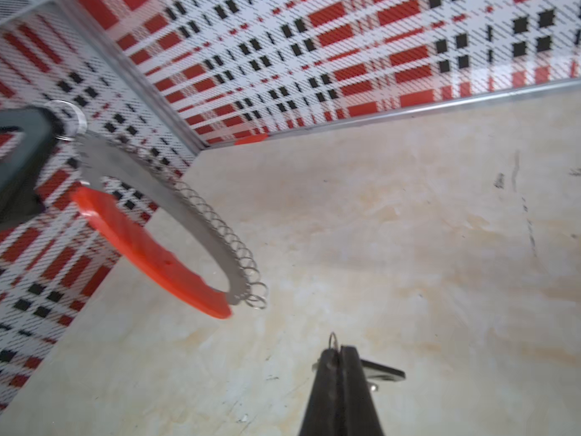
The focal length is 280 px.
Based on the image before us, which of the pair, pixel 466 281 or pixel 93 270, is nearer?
pixel 466 281

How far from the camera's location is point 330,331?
0.32 m

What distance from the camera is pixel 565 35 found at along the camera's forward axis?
1.080 feet

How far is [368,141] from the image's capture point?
48.3cm

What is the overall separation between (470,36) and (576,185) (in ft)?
0.88

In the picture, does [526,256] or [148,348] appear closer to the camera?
[526,256]

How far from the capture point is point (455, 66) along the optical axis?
43.2 centimetres

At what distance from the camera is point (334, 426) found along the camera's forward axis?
6.4 cm

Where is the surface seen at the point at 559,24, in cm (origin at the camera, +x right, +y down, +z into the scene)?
(37.1, -25.1, 32.5)

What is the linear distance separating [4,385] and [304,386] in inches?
25.50

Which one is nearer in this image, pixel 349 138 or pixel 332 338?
pixel 332 338

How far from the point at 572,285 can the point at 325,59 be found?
500mm

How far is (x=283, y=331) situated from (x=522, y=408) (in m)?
0.25

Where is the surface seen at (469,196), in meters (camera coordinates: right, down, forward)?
(0.224, -0.025, 0.318)

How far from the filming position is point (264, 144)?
0.68 m

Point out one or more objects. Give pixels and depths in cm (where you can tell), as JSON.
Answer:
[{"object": "black-framed tag", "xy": [384, 374]}, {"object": "lone red-orange strip", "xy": [251, 139], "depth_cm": 76.1}, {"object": "red-orange curved segment", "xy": [149, 248]}]

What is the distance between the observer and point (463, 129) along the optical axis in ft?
1.25

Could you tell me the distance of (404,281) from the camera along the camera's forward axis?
30.6 centimetres
